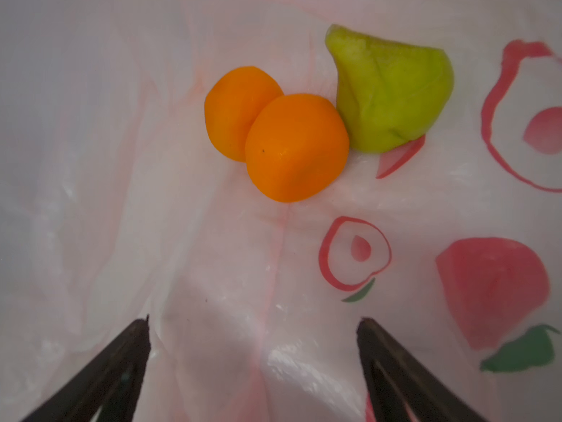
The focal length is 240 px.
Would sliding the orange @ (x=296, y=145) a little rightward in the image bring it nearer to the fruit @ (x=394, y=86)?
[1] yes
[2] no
[1]

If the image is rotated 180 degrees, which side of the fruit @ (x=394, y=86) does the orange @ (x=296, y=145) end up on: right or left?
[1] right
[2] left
[1]

